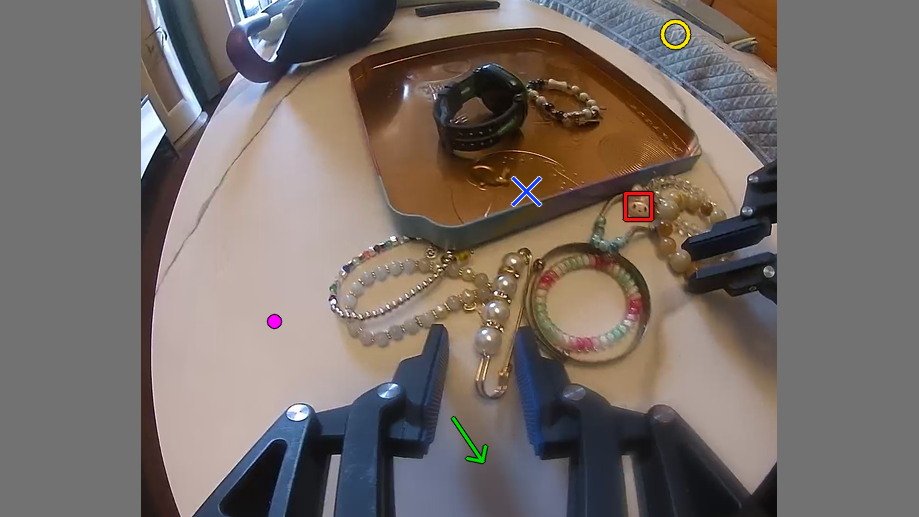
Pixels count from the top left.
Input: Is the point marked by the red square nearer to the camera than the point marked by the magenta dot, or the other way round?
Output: The point marked by the magenta dot is closest.
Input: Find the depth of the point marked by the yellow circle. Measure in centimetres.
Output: Looks like 56.3 cm.
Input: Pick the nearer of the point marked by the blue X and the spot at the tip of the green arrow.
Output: The spot at the tip of the green arrow is closer to the camera.
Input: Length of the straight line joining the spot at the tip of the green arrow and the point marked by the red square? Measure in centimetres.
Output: Around 16.3 cm, point to point.
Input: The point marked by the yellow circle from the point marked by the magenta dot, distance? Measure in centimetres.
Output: 114.4 cm or so.
